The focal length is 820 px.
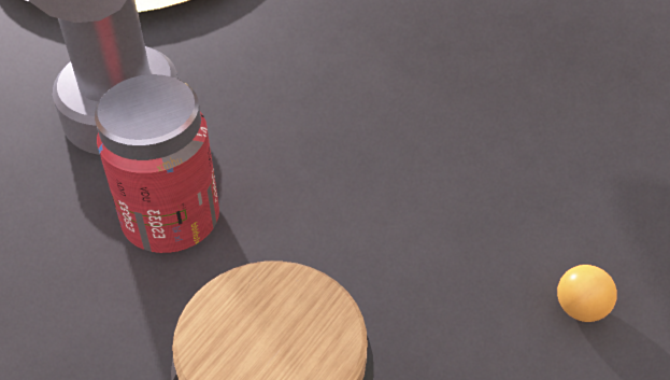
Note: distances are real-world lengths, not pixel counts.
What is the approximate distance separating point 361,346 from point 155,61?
12.35 inches

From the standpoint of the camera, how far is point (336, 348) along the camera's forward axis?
0.30 metres

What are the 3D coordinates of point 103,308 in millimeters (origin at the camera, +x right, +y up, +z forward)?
(-130, -67, 460)

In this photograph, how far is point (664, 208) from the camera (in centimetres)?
51.2

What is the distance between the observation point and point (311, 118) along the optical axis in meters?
0.56

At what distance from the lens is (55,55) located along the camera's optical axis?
61.1 cm

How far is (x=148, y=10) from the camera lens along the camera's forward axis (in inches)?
25.53

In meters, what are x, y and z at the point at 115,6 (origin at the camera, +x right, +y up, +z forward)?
(-0.124, 0.103, 0.459)

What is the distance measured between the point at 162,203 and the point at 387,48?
242mm

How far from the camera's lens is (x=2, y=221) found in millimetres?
502

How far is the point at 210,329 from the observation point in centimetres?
30.8

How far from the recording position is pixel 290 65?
603mm

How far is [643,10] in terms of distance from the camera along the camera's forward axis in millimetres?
647

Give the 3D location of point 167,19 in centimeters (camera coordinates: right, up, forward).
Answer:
(-13.2, 13.3, 64.0)
